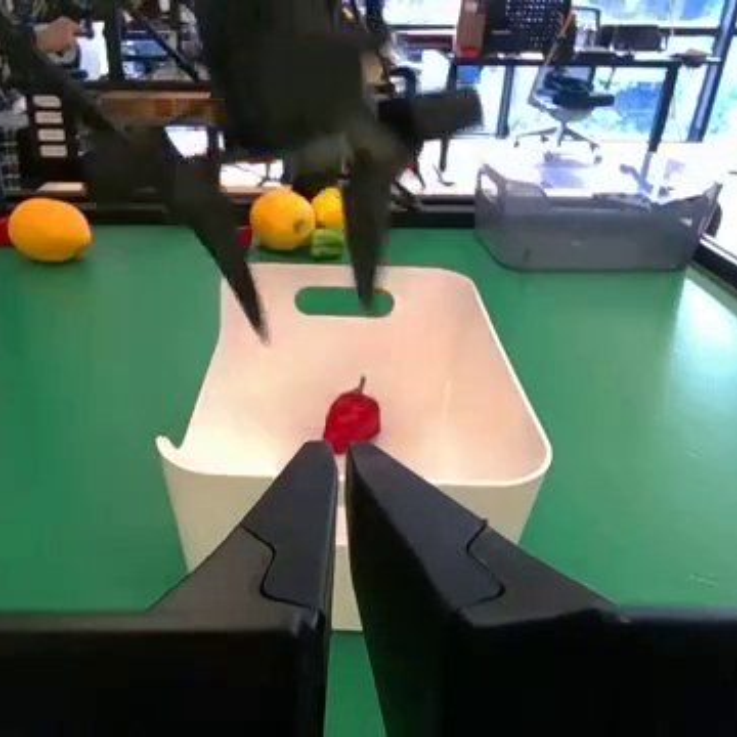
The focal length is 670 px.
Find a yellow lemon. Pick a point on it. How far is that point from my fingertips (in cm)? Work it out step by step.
Where the fingertips would meet: at (354, 484), depth: about 10.9 cm
Yellow lemon: at (50, 232), depth: about 58.9 cm
Forward = object depth - fingertip depth = 58.9 - 10.9 = 48.0 cm
Right of the fingertips: about -22.3 cm
Down from the fingertips: about -14.2 cm
Total distance = sqrt(forward^2 + right^2 + down^2) = sqrt(48.0^2 + (-22.3)^2 + (-14.2)^2) = 54.8 cm
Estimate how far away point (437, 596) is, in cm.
6.5
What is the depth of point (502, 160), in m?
0.64
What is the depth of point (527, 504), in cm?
22.2
